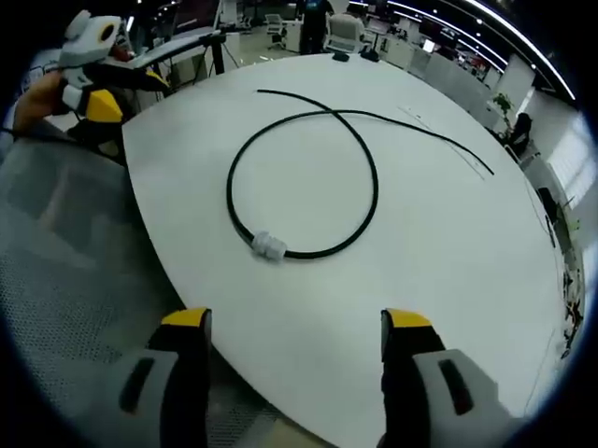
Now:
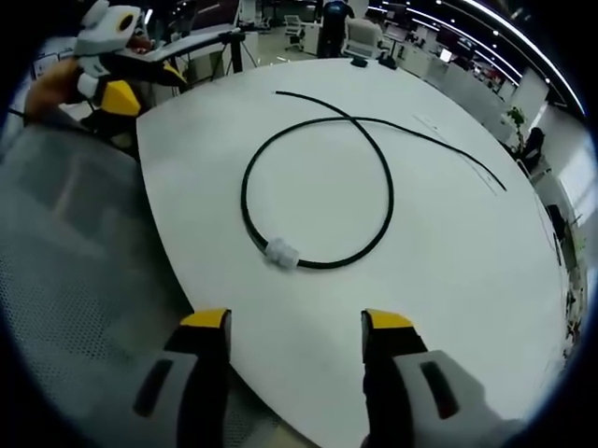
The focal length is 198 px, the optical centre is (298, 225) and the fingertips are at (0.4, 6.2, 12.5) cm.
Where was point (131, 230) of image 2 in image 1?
[121, 235]
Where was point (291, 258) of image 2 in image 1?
[278, 250]
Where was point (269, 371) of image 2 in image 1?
[263, 365]
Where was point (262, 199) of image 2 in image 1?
[247, 194]
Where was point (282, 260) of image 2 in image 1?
[269, 253]
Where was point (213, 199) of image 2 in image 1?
[199, 198]
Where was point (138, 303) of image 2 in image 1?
[132, 306]
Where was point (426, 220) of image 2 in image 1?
[412, 207]
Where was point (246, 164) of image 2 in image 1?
[230, 163]
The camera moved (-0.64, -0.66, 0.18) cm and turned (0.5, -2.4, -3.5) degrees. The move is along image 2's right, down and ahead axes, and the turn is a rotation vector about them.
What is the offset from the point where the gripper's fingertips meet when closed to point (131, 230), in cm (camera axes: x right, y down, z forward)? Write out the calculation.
Same point in image 1: (121, 235)
Lens distortion: too large to triangulate
Estimated depth ≈ 18.2 cm
Right of the camera ≈ -21.1 cm
Down from the camera ≈ 0.6 cm
From the fingertips = (right, down, depth) − fingertips = (-21.1, 0.6, 18.2) − (0.4, 6.2, 12.5) = (-21.5, -5.6, 5.7) cm
Between the fingers? no
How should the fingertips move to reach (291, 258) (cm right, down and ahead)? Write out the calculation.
Same point in image 1: (278, 250)
Lens distortion: small
Corrected for the turn = (278, 250) rotated by (-0.5, 2.4, 3.5) degrees = (285, 251)
Disparity in y = 251 − 258 = -7 px, too small to triangulate
Estimated depth ≈ 18.0 cm
Right of the camera = (x − centre x) × depth ÷ focal length = (291 − 298) × 18.0 ÷ 198 = -0.6 cm
Down from the camera = (y − centre y) × depth ÷ focal length = (258 − 225) × 18.0 ÷ 198 = 3.0 cm
From the fingertips = (right, down, depth) − fingertips = (-0.6, 3.0, 18.0) − (0.4, 6.2, 12.5) = (-1.0, -3.2, 5.5) cm
Between the fingers? no
